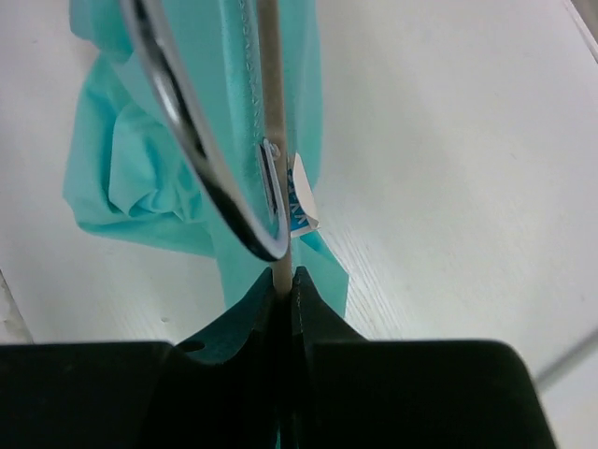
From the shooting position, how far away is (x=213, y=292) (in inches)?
14.40

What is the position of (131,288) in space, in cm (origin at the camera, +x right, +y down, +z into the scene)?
(-16.5, 6.0, 35.7)

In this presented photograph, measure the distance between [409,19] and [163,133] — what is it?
31.0 cm

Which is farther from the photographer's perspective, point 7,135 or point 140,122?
point 7,135

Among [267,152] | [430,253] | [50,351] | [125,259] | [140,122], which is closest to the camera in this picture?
[50,351]

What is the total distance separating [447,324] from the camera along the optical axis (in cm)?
38.8

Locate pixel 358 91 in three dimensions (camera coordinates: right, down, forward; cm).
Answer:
(6.4, -15.1, 40.8)

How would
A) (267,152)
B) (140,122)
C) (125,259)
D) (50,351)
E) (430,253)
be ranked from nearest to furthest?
(50,351) → (267,152) → (140,122) → (125,259) → (430,253)

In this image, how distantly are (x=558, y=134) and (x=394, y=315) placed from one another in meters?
0.292

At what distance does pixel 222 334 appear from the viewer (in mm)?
82

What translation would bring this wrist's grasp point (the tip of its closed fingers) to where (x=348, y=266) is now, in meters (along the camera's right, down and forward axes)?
(0.055, 0.021, 0.235)

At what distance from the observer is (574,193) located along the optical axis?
42.4 centimetres

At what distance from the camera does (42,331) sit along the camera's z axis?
0.344 meters

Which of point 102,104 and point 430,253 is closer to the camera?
point 102,104

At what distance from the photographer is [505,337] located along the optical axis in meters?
0.394

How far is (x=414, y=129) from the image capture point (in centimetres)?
41.0

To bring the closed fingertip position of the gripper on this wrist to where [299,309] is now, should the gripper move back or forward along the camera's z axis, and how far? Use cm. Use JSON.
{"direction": "back", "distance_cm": 5.2}

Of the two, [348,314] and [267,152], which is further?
[348,314]

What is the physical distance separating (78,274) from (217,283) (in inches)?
5.21

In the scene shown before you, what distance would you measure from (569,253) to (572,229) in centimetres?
2.8

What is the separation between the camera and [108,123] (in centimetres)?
34.7

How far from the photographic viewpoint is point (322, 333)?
8.1 cm

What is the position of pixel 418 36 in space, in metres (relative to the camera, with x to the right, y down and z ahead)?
(0.136, -0.221, 0.424)

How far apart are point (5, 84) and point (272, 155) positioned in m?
0.396

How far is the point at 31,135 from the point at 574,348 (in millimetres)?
613

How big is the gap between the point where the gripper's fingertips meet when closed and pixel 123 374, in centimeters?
11.8

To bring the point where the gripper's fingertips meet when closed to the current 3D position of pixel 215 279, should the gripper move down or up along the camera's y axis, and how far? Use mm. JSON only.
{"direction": "down", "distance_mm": 32}
